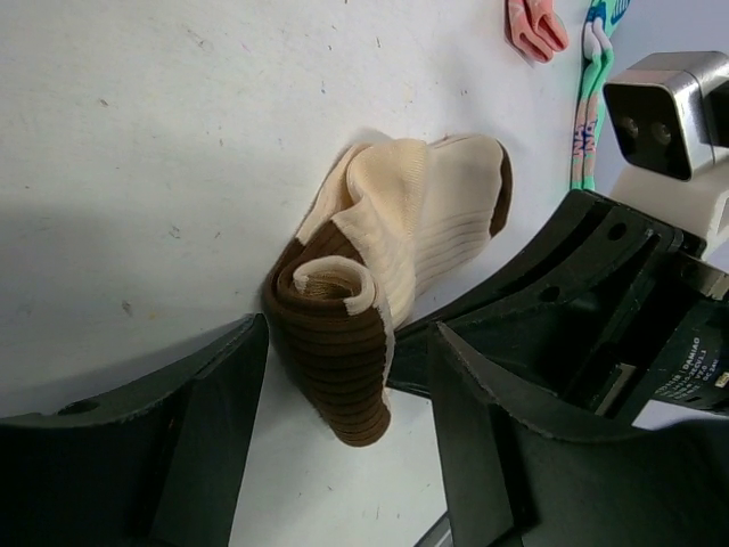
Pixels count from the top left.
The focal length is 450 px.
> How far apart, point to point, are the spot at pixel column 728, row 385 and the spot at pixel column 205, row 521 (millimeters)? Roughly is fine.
Around 211 millimetres
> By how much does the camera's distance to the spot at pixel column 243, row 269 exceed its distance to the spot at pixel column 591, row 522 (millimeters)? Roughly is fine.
Around 98 millimetres
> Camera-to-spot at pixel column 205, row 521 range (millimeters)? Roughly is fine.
Around 96 millimetres
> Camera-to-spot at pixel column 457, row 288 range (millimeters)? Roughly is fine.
Around 294 millimetres
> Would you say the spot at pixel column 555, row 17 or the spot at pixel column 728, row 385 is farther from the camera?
The spot at pixel column 555, row 17
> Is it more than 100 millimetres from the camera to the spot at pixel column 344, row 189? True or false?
True
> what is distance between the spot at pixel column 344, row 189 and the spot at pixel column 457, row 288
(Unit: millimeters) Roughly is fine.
Around 138 millimetres
